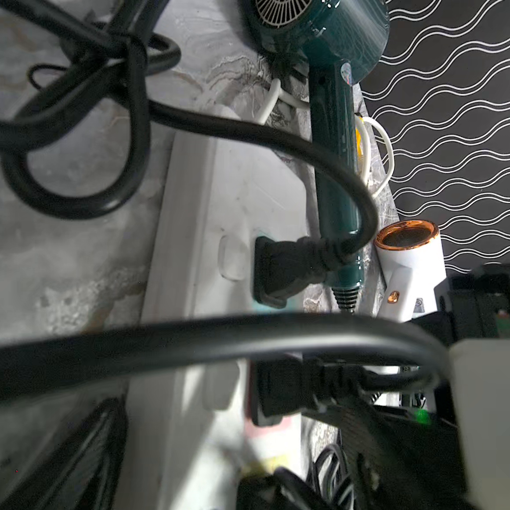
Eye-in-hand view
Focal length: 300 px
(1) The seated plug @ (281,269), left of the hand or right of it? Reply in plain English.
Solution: With the gripper as reference, the seated plug @ (281,269) sits to the right.
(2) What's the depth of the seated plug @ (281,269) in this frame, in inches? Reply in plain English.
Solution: The seated plug @ (281,269) sits 4.7 inches from the camera.
